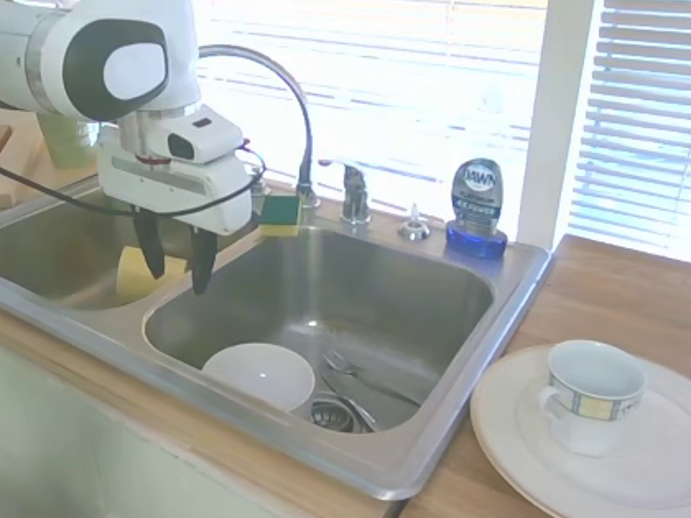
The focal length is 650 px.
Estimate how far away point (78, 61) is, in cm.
51.4
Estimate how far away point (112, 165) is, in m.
0.719
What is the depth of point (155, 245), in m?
0.754
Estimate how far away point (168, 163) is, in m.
0.656
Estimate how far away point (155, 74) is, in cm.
56.5
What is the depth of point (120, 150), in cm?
69.8
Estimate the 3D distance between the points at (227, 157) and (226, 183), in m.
0.031
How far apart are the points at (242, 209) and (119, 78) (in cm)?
18.3
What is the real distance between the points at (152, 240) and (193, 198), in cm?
12.0
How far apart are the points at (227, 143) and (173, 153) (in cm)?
5.3
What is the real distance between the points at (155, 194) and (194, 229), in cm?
5.7
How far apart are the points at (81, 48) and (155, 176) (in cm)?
19.4
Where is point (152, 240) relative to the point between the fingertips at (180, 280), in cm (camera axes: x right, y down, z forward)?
-3.2, -4.6, -0.5
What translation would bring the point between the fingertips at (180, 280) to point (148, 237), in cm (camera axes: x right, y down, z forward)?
-3.4, -5.0, -1.0
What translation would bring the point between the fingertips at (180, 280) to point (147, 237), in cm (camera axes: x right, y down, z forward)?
-3.6, -5.0, -1.1
